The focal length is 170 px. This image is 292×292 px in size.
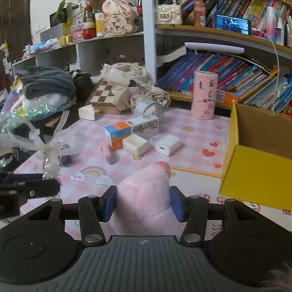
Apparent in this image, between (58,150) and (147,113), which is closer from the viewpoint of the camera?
(58,150)

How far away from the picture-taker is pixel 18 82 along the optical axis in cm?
66.8

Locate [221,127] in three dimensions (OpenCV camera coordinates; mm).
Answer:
(259, -63, 531)

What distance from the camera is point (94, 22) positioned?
0.642m

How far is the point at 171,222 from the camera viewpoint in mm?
122

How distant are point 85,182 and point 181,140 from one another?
283 mm

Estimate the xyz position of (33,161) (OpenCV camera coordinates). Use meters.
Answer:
(-0.323, 0.041, 0.403)

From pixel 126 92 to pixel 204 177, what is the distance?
1.309 ft

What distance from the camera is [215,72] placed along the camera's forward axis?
24.01 inches

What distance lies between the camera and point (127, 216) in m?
0.120

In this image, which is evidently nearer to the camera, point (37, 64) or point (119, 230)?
point (119, 230)

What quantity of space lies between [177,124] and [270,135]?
303 mm

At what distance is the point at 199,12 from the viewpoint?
0.453 m

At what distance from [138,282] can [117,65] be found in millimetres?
700

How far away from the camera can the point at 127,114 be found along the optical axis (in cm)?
61.8

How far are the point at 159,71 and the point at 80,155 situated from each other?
50.5 centimetres

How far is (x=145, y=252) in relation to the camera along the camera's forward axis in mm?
48

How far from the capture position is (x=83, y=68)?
81.7 centimetres

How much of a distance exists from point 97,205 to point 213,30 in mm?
649

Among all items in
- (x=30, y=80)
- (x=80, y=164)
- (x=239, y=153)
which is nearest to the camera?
(x=239, y=153)

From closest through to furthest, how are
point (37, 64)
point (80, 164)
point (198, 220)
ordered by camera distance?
point (198, 220) → point (80, 164) → point (37, 64)

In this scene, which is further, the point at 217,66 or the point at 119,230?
the point at 217,66

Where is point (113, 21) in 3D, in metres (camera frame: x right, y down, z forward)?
(-0.134, -0.524, 0.550)
